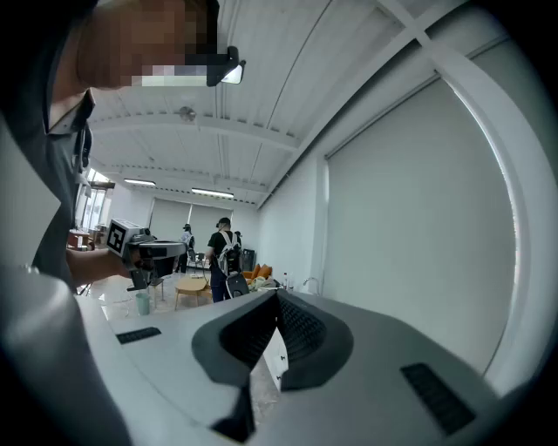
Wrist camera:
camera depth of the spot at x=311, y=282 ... 1.34 m
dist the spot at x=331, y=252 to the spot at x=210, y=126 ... 2.10 m
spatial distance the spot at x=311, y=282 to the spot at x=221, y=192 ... 2.98 m
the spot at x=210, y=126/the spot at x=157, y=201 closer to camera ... the spot at x=210, y=126
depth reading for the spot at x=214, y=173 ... 2.87 m
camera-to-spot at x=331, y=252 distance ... 1.34 m
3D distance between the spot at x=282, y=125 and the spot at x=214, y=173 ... 2.10 m
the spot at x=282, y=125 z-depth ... 1.52 m
